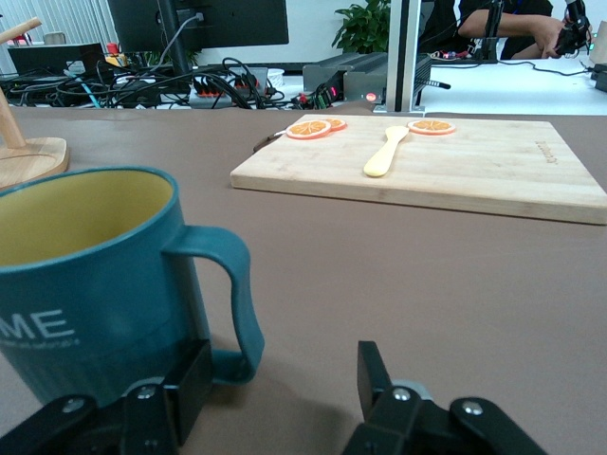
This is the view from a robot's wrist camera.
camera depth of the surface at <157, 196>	6 inches.
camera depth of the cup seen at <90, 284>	4 inches.
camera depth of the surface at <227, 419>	6 inches.
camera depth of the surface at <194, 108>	30 inches.
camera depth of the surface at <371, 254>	10 inches.
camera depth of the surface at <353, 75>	27 inches.
